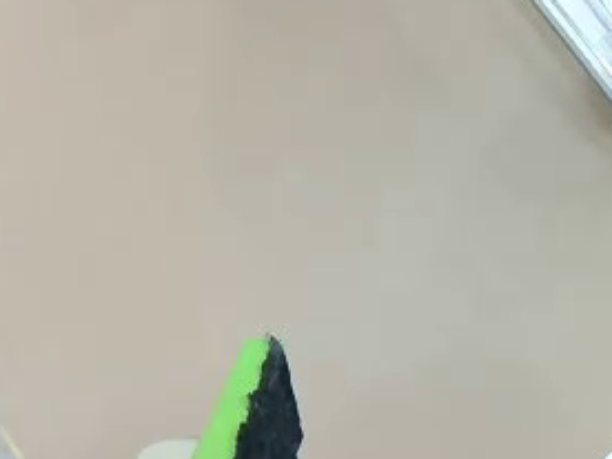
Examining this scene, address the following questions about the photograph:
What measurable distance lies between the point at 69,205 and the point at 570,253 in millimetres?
357

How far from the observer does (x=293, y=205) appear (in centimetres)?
54.9

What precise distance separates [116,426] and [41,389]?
0.181ft

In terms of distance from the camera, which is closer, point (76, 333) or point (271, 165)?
point (76, 333)

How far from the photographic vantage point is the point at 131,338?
52.1 centimetres

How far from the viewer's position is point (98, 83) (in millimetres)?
547

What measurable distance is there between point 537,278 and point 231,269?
0.217m

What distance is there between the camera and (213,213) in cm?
54.1

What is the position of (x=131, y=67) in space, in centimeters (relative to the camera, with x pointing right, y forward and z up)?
(-12.5, 55.2, 11.1)

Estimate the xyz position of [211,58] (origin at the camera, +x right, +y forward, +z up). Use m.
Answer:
(-0.069, 0.560, 0.119)

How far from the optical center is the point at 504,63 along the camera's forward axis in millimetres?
588

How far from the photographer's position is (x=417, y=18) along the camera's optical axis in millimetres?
584

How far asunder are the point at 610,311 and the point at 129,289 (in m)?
0.343

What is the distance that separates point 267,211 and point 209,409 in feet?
0.452

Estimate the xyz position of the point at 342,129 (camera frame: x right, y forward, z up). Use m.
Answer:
(0.025, 0.563, 0.070)

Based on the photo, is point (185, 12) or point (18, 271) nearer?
point (18, 271)

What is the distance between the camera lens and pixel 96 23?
1.818 ft

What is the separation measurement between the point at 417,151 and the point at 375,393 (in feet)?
0.567

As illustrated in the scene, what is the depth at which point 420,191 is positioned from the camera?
562mm

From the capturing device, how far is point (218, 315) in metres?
0.530
